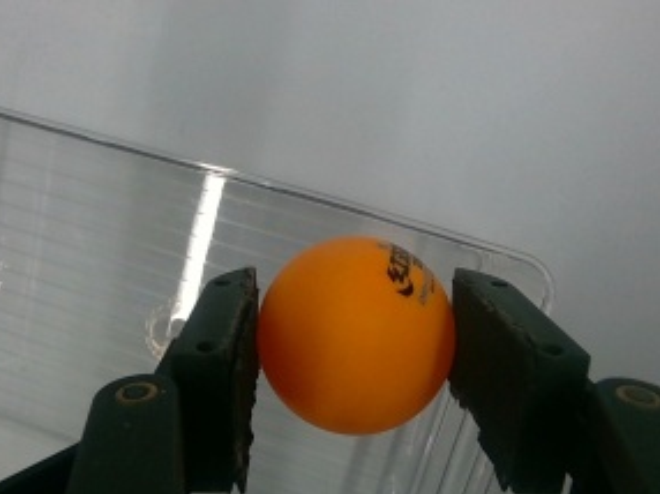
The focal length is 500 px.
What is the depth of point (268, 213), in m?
0.22
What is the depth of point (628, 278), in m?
0.20
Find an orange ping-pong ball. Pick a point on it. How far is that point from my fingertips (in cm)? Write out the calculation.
Where the fingertips would meet: pixel (354, 310), depth ≈ 11.4 cm
Orange ping-pong ball: pixel (354, 335), depth ≈ 8.0 cm
Forward = object depth − fingertip depth = 8.0 − 11.4 = -3.4 cm
Right of the fingertips ≈ -0.3 cm
Down from the fingertips ≈ 0.2 cm
Total distance = √(forward² + right² + down²) = √((-3.4)² + (-0.3)² + 0.2²) = 3.4 cm
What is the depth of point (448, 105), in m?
0.20
